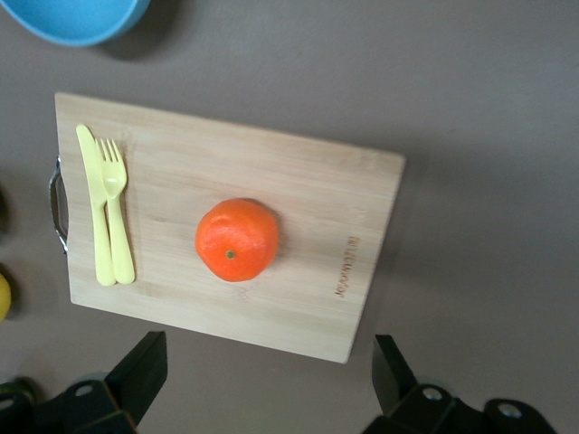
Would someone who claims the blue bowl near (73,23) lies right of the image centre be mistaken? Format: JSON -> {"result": "yes"}
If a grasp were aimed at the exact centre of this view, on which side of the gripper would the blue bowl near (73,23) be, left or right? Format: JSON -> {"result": "left"}
